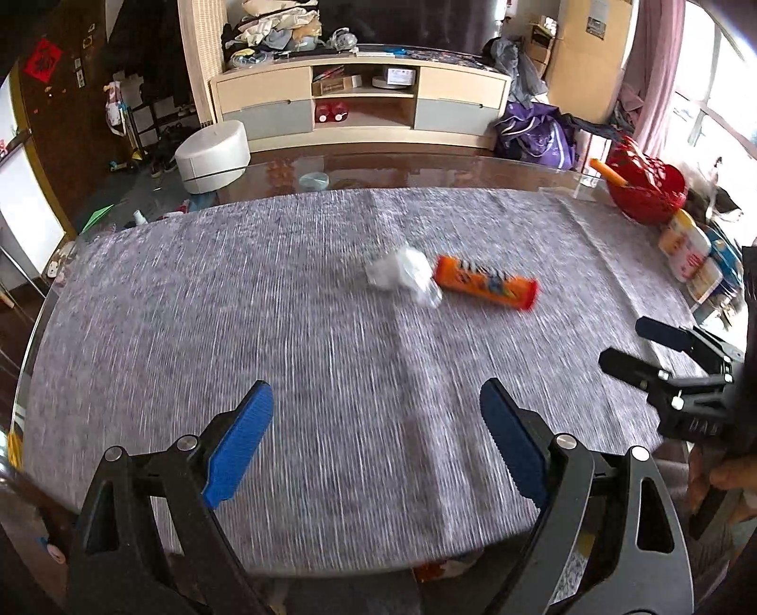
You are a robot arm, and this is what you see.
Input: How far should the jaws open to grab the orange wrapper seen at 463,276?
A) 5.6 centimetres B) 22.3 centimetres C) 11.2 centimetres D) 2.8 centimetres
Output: D
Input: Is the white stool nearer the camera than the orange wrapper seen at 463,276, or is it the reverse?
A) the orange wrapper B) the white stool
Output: A
